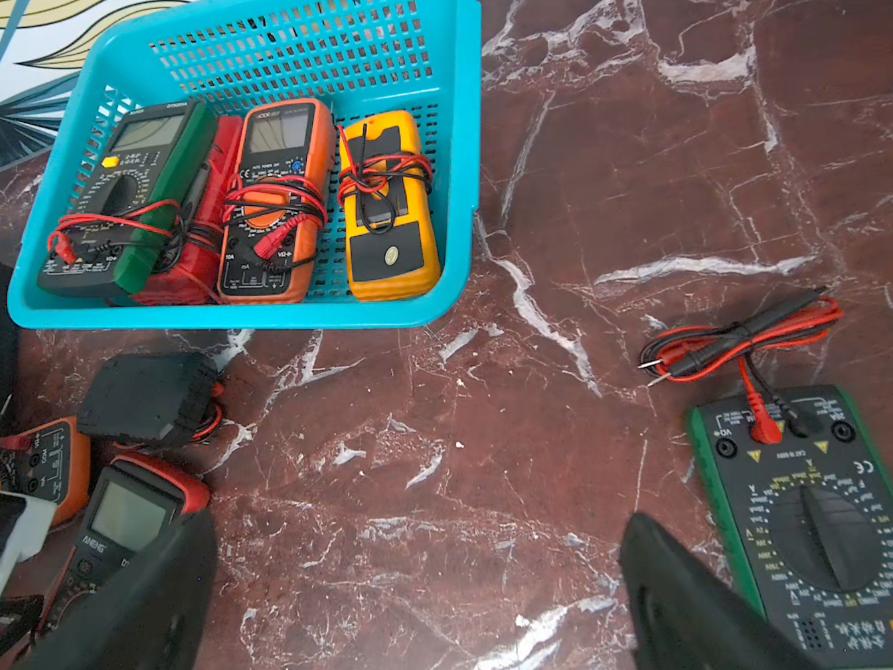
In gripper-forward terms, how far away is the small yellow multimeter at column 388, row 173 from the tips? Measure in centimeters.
27.7 centimeters
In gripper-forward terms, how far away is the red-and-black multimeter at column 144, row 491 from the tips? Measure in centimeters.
17.3 centimeters
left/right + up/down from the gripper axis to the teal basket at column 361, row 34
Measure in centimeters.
4.4 centimeters to the left; 9.2 centimeters up
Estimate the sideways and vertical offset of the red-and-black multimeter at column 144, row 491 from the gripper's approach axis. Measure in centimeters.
20.4 centimeters to the left; 19.9 centimeters down
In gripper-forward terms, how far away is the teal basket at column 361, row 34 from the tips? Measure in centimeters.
36.1 centimeters
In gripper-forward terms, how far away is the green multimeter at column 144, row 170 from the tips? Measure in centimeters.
28.5 centimeters
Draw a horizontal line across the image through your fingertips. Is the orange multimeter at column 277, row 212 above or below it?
above
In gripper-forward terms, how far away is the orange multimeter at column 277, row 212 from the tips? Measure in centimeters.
27.9 centimeters
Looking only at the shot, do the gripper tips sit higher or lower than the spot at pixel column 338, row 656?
higher
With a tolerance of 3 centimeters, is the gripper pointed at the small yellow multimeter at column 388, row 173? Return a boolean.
true
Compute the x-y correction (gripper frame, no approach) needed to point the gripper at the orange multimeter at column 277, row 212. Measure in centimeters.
10.9 centimeters to the left; 2.7 centimeters down
